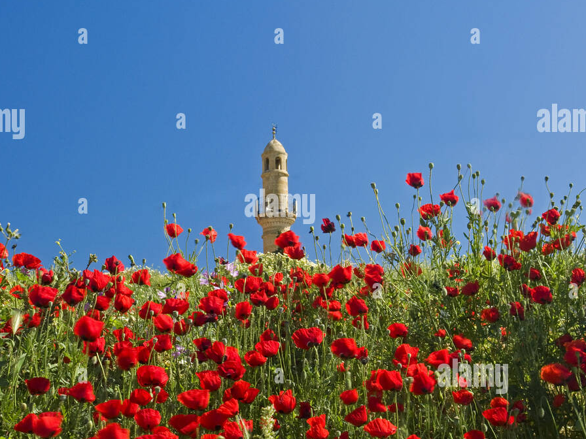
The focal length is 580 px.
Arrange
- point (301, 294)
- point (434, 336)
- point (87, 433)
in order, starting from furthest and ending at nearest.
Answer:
1. point (301, 294)
2. point (434, 336)
3. point (87, 433)

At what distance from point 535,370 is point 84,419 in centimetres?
219

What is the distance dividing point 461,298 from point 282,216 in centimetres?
4398

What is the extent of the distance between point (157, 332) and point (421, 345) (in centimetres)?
172

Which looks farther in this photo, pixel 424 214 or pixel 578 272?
pixel 424 214

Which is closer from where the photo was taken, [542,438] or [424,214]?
[542,438]

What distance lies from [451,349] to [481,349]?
0.17 metres

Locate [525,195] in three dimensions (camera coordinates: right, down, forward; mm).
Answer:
(1711, -179, 4309)

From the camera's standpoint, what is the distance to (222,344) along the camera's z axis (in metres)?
2.81

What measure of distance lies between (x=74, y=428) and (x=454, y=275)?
2.51m

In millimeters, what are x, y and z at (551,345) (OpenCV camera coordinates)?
(1419, 694, 3197)

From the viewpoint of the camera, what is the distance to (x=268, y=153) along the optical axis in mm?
53801

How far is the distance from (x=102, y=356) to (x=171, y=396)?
0.48 meters

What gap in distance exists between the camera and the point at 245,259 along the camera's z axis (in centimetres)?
431

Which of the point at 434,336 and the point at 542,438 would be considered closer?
the point at 542,438

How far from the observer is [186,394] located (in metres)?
2.29

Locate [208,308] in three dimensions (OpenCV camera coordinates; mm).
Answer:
(-489, 520, 3341)

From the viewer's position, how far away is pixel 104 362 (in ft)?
10.8

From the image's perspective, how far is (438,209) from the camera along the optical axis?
13.9 ft

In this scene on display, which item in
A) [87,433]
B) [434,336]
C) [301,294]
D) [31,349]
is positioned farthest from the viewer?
[301,294]

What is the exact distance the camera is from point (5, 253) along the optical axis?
3.70 meters

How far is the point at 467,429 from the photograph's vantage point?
2882 mm

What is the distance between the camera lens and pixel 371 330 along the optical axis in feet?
13.0
